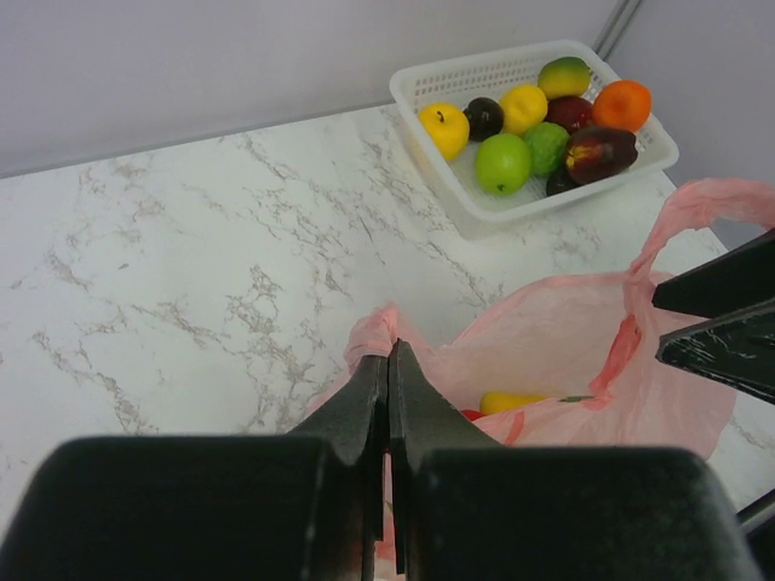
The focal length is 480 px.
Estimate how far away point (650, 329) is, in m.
0.301
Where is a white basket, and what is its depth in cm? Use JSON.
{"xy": [455, 81], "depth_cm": 68.3}
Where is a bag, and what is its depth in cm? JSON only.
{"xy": [572, 339], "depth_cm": 32.6}
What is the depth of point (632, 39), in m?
0.824
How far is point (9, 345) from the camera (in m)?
0.496
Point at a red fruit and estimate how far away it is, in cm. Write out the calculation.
Location: (569, 111)
Endpoints: (549, 110), (589, 118)
Size in the image = √((589 - 549)² + (118 - 110)²) = 41 px
Actual size ≈ 6.0 cm
Distance from the camera = focal length × actual size / size in the image = 480 × 6.0 / 41 = 70.2 cm
